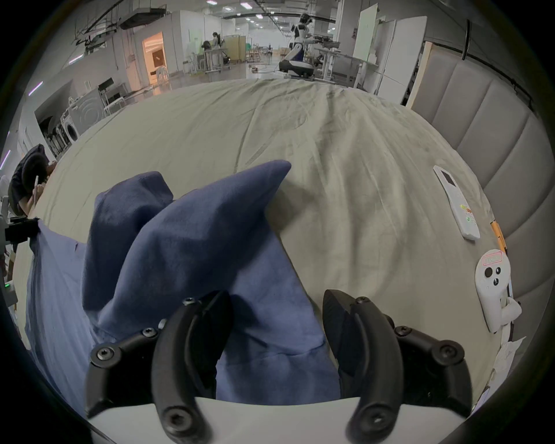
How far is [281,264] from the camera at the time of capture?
10.9cm

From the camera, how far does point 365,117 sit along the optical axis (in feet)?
0.875

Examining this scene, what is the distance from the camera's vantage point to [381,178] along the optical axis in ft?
0.539

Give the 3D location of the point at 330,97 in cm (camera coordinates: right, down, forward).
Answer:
(13.2, -31.4, 32.2)

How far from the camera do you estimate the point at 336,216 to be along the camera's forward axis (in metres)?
0.133

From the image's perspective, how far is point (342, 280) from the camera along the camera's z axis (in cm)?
10.6

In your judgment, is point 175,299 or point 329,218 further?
point 329,218

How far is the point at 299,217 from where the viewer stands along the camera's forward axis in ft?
0.430

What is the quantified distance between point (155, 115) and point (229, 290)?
0.434m

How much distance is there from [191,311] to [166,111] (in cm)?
44.2

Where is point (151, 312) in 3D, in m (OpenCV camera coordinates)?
(-0.091, 0.065, 0.083)

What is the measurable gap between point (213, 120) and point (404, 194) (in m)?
0.297

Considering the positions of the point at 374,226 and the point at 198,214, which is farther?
the point at 374,226

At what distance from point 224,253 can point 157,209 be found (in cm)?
7.2

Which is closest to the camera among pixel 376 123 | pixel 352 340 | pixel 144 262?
pixel 352 340

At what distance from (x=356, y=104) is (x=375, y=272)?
0.421 meters

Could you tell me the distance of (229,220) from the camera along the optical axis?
11.7 centimetres

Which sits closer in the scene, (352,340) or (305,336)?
(352,340)

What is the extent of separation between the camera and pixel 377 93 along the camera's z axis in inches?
75.14

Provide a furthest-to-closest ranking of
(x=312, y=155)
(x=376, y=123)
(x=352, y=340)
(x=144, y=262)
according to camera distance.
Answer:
(x=376, y=123), (x=312, y=155), (x=144, y=262), (x=352, y=340)

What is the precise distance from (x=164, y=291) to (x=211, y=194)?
0.255 ft

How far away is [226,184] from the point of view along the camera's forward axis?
115 mm

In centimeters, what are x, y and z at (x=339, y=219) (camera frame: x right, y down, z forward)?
(5.2, -0.2, 13.2)
